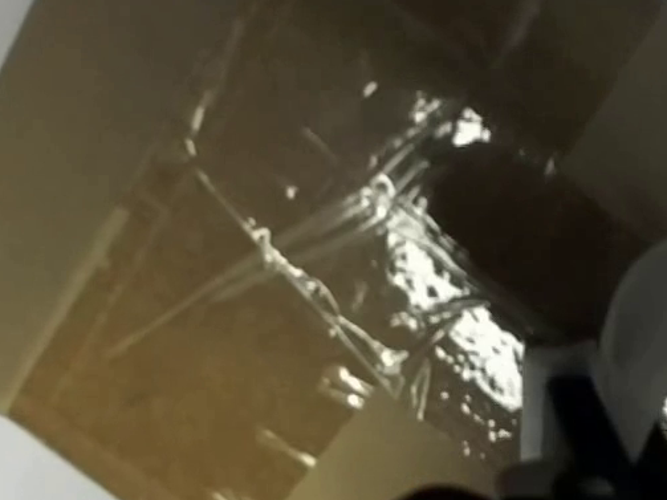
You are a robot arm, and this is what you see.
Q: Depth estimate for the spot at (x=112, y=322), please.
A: 7.1 in
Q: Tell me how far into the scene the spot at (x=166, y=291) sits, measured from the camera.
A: 7.0 in
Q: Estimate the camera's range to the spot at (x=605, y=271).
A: 6.5 in
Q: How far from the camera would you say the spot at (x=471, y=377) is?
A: 6.8 in
